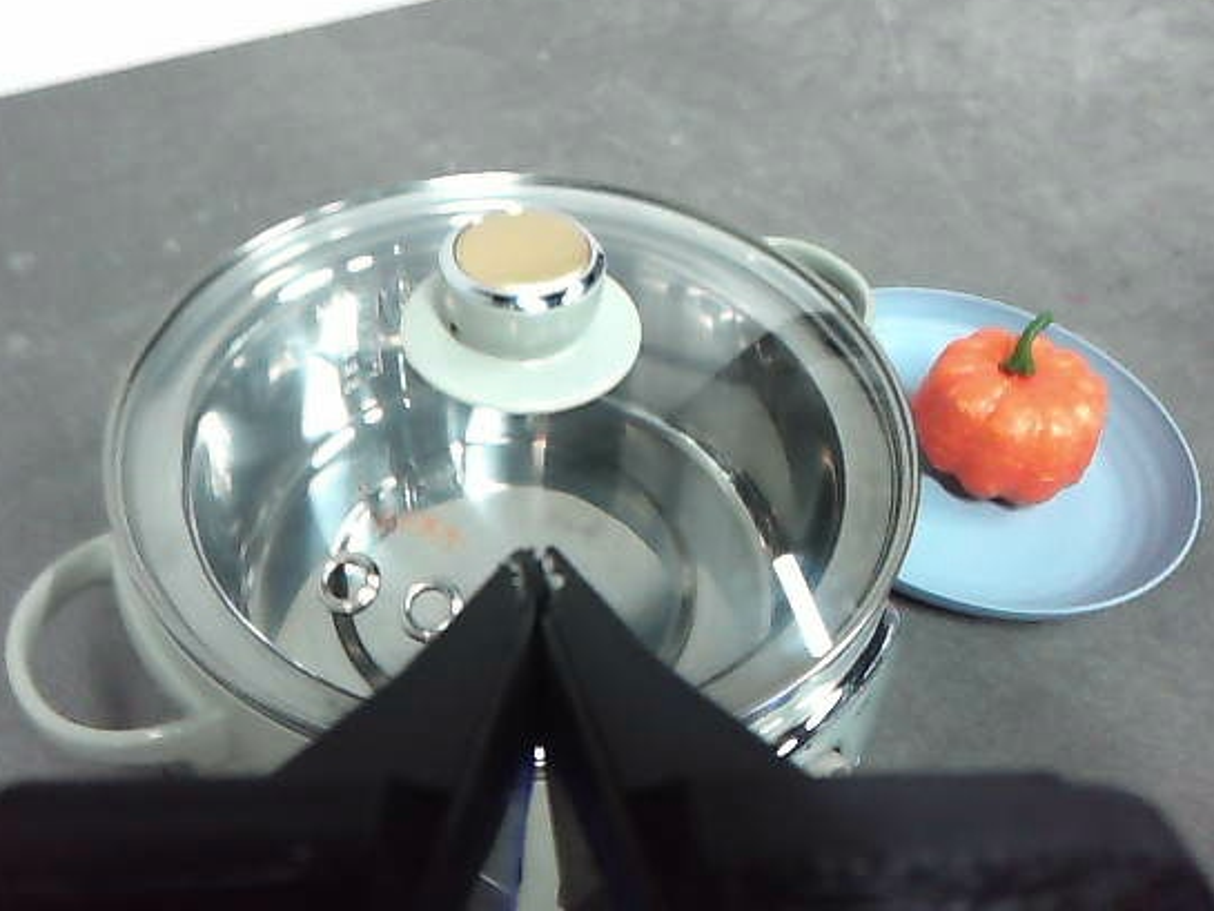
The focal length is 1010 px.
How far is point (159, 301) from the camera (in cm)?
55.2
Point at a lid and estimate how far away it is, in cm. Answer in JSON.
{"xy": [344, 566], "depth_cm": 25.7}
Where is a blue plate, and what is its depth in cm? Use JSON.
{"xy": [1081, 553], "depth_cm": 44.3}
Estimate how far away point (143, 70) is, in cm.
73.2
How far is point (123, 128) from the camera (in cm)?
67.4
